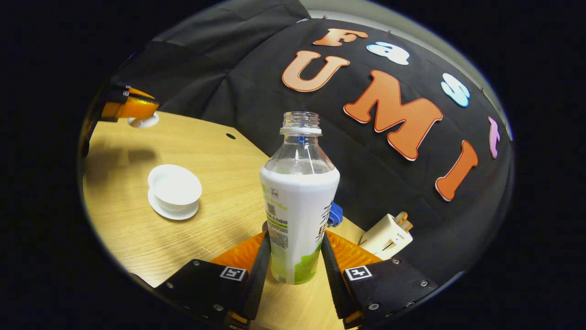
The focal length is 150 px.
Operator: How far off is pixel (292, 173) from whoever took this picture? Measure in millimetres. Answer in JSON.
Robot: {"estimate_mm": 76}
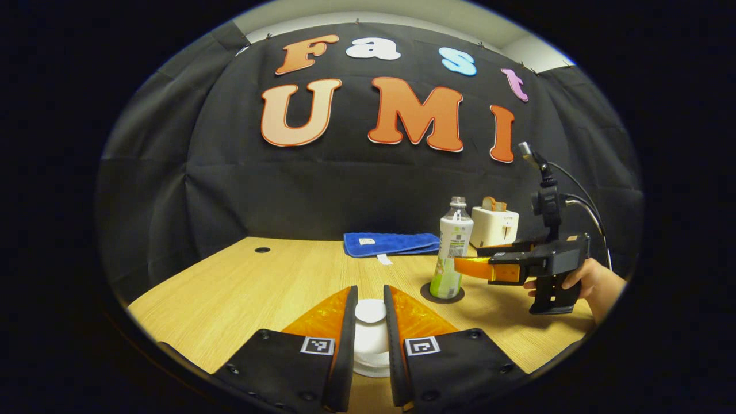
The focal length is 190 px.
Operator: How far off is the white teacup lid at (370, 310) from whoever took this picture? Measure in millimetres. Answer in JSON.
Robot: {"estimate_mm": 104}
